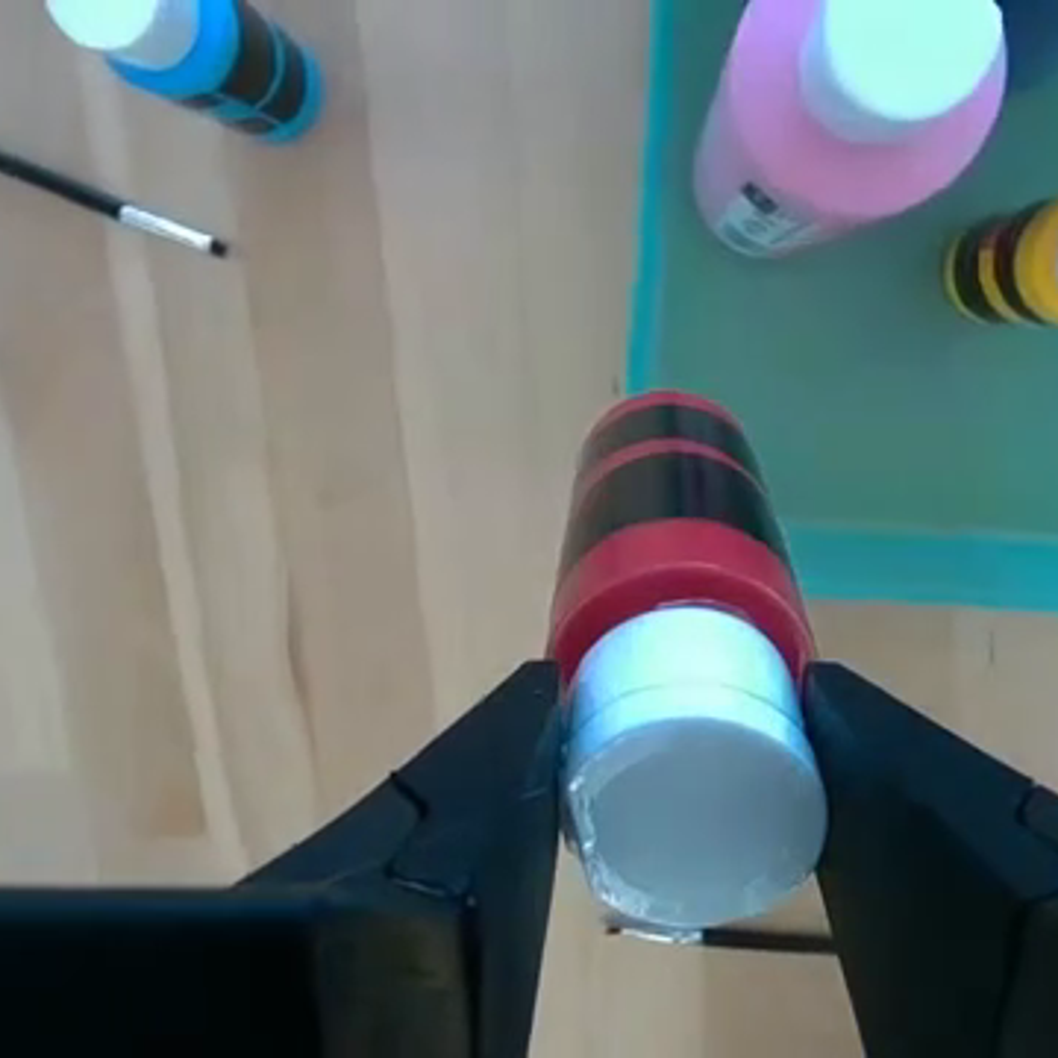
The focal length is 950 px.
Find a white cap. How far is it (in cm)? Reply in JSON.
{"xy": [692, 777], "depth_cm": 9.0}
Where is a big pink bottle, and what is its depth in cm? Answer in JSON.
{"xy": [856, 104], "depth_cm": 14.9}
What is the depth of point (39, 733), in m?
0.360
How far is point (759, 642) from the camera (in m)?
0.104
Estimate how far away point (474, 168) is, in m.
0.307
